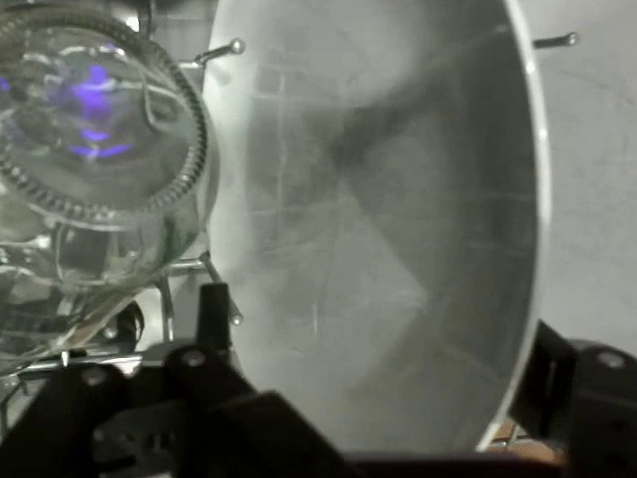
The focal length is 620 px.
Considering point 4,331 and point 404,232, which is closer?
point 4,331

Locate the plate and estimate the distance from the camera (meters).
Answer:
[372, 196], 0.201 meters

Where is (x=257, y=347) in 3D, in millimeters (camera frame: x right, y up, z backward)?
(-27, -47, -270)

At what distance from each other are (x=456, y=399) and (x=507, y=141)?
0.067 meters

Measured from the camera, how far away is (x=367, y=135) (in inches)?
7.78

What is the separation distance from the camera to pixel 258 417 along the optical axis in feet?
0.313

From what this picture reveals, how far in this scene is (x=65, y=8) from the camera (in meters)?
0.148

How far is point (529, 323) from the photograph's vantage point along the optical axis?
0.469ft

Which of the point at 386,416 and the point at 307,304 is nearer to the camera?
the point at 386,416

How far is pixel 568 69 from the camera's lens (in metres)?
0.270

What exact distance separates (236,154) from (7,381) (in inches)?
6.66

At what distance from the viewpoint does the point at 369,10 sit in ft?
0.603

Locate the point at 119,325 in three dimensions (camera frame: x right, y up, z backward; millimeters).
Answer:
(-96, -42, -292)

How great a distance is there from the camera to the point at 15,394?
308 mm

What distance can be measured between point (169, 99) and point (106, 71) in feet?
0.055

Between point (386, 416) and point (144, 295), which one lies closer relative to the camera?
point (386, 416)

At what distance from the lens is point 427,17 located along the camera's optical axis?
0.165 m

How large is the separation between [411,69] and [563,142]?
0.416ft
